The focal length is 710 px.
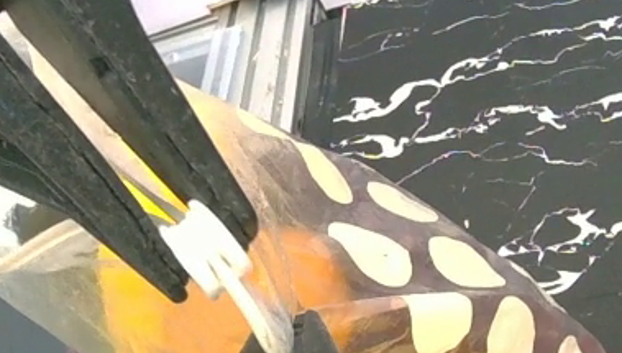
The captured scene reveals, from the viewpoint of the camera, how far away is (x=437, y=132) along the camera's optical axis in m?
0.47

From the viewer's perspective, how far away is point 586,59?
454mm

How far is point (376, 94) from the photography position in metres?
0.51

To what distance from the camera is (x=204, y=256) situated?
11.7 centimetres

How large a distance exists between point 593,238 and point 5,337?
40.7 cm

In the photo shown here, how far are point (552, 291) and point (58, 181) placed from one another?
1.015 ft

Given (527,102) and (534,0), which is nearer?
(527,102)

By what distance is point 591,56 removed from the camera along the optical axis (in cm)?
45.4

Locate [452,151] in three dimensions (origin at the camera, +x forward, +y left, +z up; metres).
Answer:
(0.451, -0.088, 0.015)

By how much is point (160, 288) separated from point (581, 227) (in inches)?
12.36

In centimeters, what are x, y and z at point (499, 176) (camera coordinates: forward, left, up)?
(42.5, -11.1, -0.1)

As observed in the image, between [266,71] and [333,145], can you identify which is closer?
[333,145]

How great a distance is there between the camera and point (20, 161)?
5.18 inches

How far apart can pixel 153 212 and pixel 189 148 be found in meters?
0.02

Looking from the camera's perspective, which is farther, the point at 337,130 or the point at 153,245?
the point at 337,130

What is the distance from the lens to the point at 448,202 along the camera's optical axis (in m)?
0.43

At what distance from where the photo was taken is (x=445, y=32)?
0.52 meters

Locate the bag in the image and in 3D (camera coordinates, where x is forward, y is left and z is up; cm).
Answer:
(424, 311), at (18.0, -2.9, -3.5)
